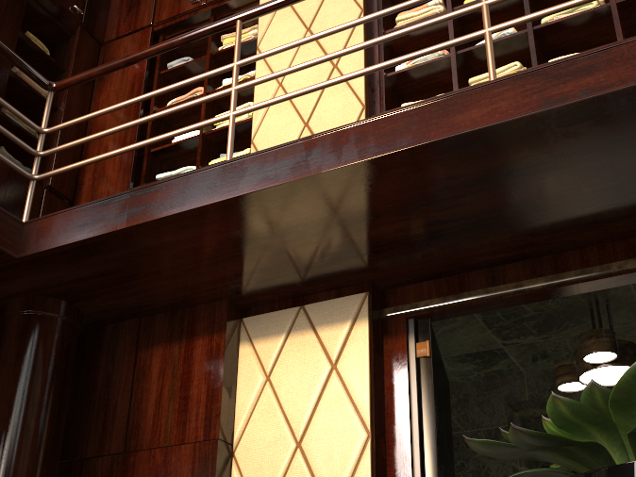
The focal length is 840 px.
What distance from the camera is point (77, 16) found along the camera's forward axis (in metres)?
4.91

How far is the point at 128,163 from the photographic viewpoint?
4.47 m

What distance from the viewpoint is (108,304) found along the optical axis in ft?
11.8

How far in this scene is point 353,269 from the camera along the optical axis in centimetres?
330

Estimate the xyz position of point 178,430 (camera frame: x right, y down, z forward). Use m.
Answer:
(-0.56, 0.77, 3.34)

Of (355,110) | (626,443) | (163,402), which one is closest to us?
(626,443)

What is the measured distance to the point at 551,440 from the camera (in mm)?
534

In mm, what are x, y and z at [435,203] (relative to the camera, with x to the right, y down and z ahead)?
(403, -121, 2867)

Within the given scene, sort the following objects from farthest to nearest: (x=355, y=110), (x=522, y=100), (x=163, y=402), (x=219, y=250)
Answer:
(x=355, y=110), (x=163, y=402), (x=219, y=250), (x=522, y=100)

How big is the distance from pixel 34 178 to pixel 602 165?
2235 mm

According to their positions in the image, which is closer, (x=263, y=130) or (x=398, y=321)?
(x=398, y=321)

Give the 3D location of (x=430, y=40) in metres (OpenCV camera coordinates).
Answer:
(0.56, -0.98, 4.18)

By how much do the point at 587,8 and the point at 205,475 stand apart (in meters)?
2.54

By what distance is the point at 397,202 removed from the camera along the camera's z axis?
113 inches

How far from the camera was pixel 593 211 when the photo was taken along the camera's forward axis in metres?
2.90

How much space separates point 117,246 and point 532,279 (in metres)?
1.57

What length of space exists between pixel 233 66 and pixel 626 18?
1742mm

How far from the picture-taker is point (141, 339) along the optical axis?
12.0 ft

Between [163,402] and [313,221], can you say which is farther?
[163,402]

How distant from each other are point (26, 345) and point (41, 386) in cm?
19

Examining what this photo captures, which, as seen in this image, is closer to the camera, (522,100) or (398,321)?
(522,100)

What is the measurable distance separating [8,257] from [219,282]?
0.81m

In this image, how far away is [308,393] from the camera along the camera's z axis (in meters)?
3.24
